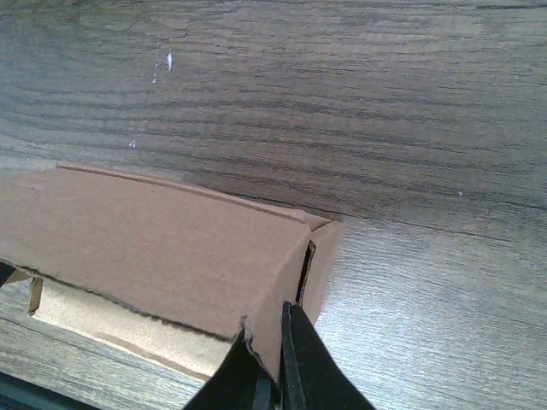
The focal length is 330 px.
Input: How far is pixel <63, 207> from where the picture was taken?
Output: Depth: 11.6 cm.
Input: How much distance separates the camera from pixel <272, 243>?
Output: 11.2 cm or so.
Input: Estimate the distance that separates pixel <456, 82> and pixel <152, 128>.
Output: I'd say 19.4 cm.
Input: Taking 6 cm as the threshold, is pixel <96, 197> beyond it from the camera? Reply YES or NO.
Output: YES
